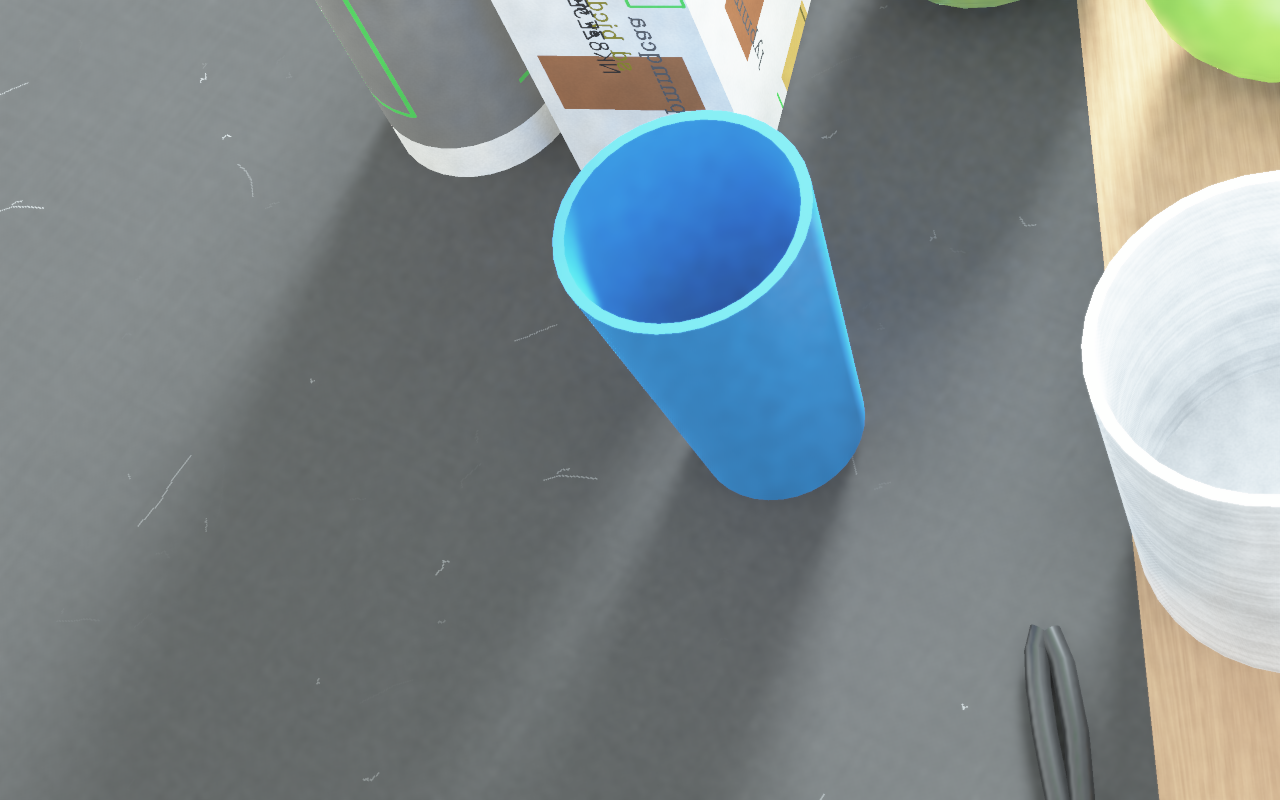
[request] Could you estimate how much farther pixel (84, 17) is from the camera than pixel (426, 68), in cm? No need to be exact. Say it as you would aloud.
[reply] thirteen centimetres
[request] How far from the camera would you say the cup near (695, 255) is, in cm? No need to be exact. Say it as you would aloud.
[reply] seventy-four centimetres
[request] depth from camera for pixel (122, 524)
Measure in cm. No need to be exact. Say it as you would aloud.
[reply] eighty-two centimetres
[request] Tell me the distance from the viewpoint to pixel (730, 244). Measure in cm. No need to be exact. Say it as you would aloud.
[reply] seventy-four centimetres
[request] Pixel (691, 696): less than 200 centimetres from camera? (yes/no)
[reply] yes
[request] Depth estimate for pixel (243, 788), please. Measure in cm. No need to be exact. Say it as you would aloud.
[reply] seventy-six centimetres
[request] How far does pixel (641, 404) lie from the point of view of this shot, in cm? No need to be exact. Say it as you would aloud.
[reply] seventy-nine centimetres
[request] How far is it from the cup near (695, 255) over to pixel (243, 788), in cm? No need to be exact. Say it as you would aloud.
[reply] nineteen centimetres
